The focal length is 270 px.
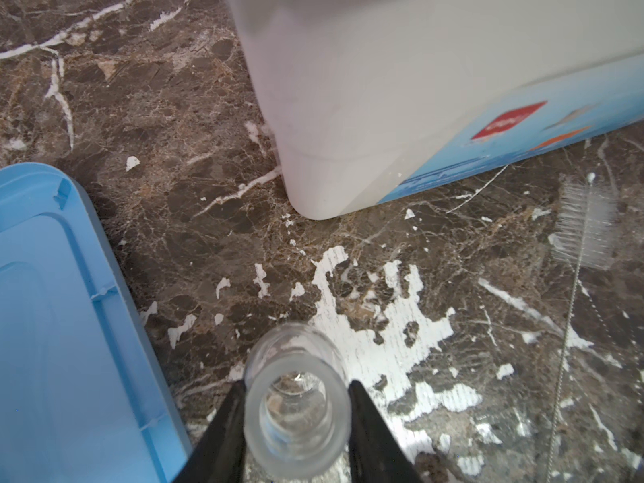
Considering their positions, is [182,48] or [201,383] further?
[182,48]

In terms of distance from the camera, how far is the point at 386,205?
18.5cm

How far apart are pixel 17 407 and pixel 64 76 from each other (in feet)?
0.676

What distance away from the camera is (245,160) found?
0.595 ft

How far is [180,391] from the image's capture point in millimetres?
152

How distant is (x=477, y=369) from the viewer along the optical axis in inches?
6.80

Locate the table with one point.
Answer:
[170,209]

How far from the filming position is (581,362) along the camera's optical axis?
18.0 centimetres

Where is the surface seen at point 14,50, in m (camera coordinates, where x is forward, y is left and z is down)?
(0.179, 0.229, -0.133)

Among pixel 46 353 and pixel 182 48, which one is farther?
pixel 182 48

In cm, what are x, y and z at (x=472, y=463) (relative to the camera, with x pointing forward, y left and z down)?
(16.3, -8.5, 11.8)

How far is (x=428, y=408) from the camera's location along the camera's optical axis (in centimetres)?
16.6

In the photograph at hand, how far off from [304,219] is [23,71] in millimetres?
231

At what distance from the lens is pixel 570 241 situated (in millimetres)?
192

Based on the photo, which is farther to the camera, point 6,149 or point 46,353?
point 6,149

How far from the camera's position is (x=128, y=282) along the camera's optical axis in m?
0.160

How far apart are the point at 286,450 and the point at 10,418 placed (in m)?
0.175

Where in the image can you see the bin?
(380, 104)
